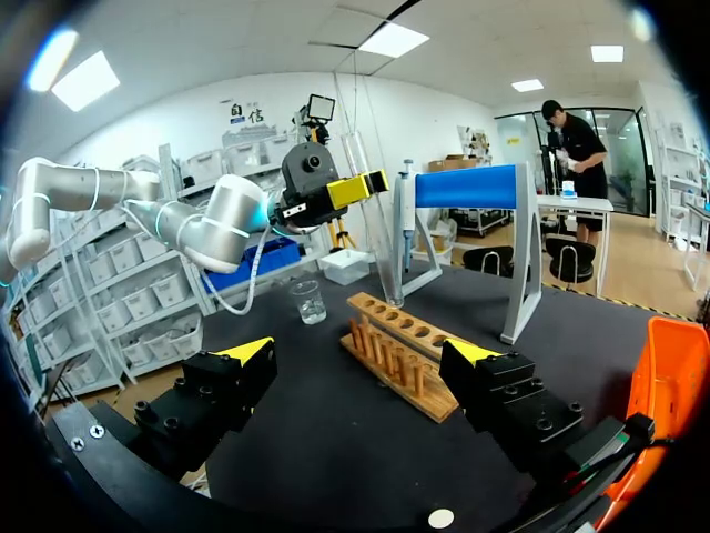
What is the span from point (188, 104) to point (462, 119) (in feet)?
14.862

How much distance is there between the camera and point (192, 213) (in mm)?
364

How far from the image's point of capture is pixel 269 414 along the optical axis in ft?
0.900

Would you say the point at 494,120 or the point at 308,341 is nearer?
the point at 308,341

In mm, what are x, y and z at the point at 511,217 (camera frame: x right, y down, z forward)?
(2778, -765, 3576)

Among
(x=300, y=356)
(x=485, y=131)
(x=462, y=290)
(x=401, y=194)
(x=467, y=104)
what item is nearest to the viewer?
(x=300, y=356)

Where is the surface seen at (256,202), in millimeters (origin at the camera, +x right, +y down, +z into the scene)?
(-185, -101, 384)

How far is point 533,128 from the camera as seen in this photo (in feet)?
12.253

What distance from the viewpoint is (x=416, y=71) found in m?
2.543

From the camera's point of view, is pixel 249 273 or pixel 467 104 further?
pixel 467 104

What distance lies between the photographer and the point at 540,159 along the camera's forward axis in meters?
3.904

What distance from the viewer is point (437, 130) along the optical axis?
11.047ft

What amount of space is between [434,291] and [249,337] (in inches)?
18.06

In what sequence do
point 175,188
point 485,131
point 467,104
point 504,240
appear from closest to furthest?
point 175,188
point 504,240
point 467,104
point 485,131

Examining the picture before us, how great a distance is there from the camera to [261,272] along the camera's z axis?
5.671 feet

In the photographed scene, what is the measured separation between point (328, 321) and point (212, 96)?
264.5cm

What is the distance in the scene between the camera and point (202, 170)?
1.405m

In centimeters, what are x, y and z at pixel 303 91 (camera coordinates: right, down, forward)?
(-65.8, -195.4, 216.9)

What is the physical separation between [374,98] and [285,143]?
1782mm

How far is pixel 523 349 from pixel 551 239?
1003 millimetres

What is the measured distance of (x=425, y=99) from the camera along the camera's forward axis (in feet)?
10.349

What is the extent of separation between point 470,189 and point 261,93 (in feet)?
8.675

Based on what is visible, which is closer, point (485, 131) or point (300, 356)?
point (300, 356)
